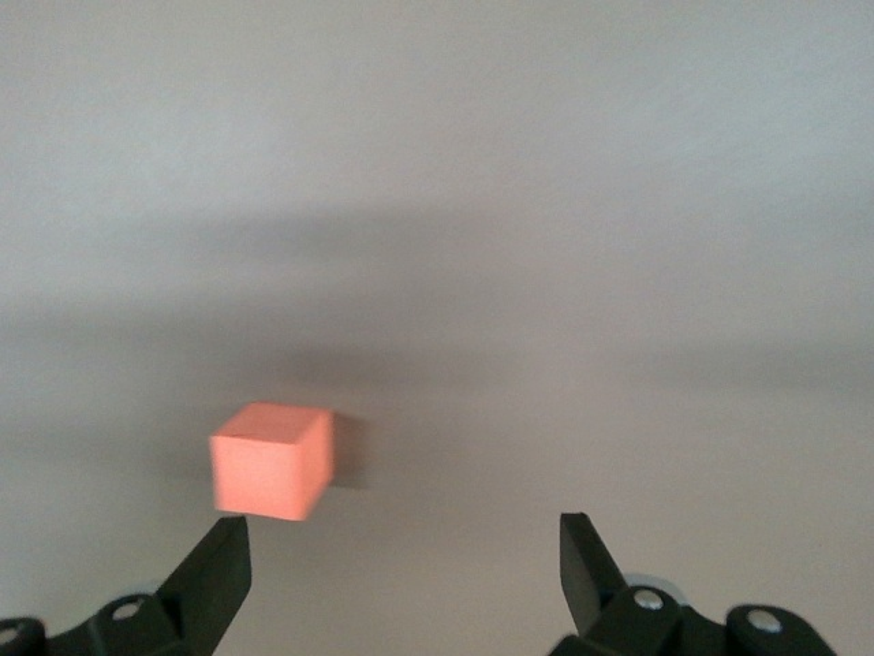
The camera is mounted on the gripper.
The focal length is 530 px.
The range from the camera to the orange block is 363 millimetres.
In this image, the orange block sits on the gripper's left.
